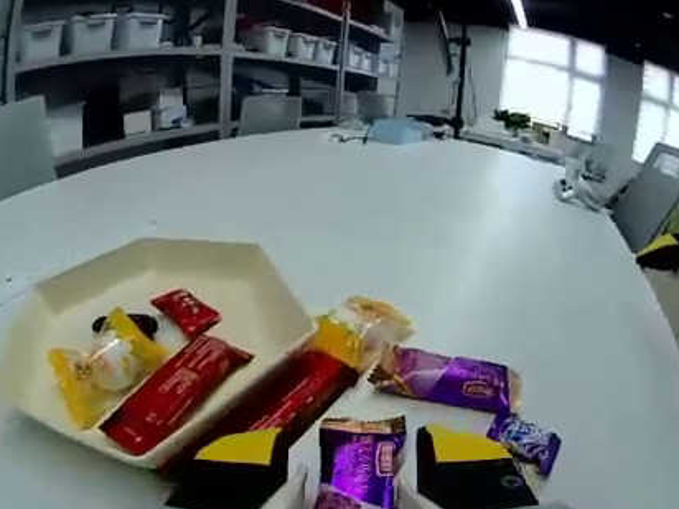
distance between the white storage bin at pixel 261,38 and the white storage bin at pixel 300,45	37.9 cm.
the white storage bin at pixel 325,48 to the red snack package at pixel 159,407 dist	339.9 cm.
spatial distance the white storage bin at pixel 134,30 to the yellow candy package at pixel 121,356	216.4 cm.
